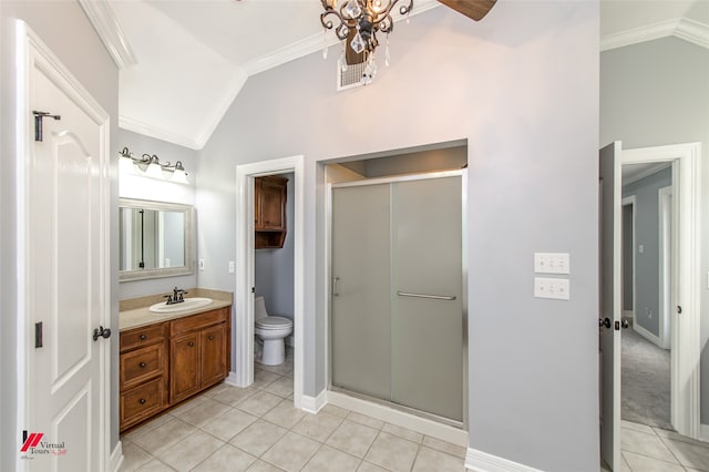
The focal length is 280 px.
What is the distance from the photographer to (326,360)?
100 inches

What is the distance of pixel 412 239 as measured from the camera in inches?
88.8

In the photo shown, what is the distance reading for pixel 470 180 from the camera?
6.12 ft

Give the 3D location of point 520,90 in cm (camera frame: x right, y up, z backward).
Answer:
(101, 89, -171)

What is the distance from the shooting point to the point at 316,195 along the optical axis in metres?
2.43

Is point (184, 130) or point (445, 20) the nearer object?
point (445, 20)

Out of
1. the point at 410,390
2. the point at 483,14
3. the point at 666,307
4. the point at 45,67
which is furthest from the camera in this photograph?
the point at 666,307

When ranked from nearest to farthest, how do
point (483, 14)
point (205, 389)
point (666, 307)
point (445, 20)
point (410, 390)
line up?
point (483, 14)
point (445, 20)
point (410, 390)
point (205, 389)
point (666, 307)

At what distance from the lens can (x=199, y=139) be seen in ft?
10.0

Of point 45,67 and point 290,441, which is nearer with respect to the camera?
point 45,67

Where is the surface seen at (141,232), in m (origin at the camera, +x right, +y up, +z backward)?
(-2.06, 0.04, -2.71)

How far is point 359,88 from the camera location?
2213 millimetres

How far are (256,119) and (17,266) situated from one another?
2160mm

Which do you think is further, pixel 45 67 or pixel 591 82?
pixel 591 82

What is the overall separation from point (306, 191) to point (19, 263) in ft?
5.64

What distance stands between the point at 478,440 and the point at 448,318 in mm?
764

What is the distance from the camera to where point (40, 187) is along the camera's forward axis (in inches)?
42.1

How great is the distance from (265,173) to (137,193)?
1210 mm

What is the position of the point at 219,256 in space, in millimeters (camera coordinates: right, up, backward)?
(-1421, -216, -2973)

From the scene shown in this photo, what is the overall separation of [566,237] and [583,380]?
0.80m

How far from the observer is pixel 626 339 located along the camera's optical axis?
4.07m

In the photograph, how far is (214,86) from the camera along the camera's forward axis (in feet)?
9.17

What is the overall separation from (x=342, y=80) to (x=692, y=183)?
2.65 meters
